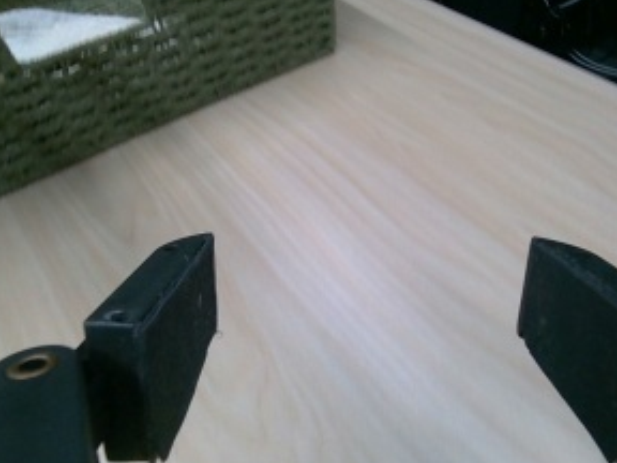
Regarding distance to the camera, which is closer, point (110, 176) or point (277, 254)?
point (277, 254)

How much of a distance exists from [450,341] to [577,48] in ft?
5.492

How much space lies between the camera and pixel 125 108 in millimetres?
325

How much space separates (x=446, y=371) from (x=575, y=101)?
9.84 inches

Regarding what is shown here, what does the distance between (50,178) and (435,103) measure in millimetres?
280

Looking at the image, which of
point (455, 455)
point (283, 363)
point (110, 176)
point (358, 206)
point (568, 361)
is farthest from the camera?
point (110, 176)

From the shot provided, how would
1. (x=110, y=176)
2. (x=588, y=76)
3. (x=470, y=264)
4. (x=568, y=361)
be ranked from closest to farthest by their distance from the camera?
(x=568, y=361)
(x=470, y=264)
(x=110, y=176)
(x=588, y=76)

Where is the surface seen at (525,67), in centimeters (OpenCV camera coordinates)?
(18.0, -13.6, 37.7)

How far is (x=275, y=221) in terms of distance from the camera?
28.4 centimetres

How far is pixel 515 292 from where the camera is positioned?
0.245 meters

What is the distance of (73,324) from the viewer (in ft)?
0.810

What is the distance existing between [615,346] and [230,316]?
197 mm

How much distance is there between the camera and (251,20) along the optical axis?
34.3 cm

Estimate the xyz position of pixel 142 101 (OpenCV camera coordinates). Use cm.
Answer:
(-11.7, -9.1, 33.0)

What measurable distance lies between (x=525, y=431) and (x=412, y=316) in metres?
0.072

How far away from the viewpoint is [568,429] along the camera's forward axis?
20.0 cm

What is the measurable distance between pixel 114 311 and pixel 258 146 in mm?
271

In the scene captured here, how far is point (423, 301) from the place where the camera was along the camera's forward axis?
0.244 metres

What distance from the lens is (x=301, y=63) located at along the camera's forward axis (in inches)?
15.42

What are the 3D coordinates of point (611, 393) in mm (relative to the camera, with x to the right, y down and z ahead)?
(48, 25, 71)

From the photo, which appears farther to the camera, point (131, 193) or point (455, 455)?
point (131, 193)

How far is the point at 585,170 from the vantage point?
11.85 inches
